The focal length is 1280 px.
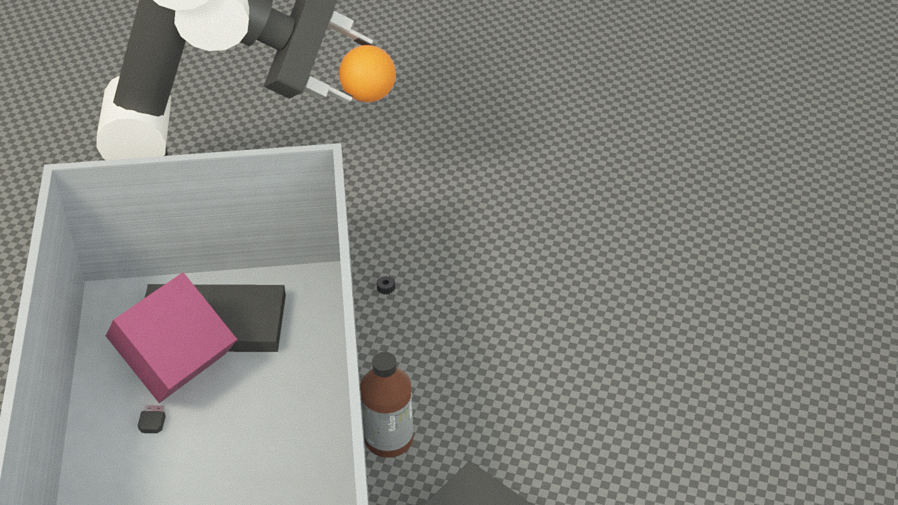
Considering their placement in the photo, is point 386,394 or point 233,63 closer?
point 386,394

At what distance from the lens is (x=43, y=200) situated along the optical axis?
168.0 cm

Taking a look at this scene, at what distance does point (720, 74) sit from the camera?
87.58 inches

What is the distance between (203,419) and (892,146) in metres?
1.18

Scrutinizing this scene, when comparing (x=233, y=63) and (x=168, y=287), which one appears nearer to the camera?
(x=168, y=287)

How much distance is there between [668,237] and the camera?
1.94 meters

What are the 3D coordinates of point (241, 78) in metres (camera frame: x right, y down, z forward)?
(-0.359, -0.302, 2.224)

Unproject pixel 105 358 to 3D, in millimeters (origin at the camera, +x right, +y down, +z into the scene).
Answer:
(-475, 146, 1773)

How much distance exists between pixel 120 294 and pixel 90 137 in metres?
0.38

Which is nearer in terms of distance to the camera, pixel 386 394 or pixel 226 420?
pixel 386 394

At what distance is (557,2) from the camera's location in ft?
7.82

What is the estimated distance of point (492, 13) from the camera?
2.36 m

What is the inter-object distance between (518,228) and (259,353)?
44.5 centimetres

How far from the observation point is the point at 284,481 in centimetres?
162.7

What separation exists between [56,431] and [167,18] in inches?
21.83

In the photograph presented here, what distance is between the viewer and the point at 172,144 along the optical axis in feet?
6.89

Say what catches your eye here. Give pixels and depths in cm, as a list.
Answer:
- gear (386, 285): 185.5 cm
- bottle (386, 407): 158.3 cm

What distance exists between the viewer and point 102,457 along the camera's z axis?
1654mm
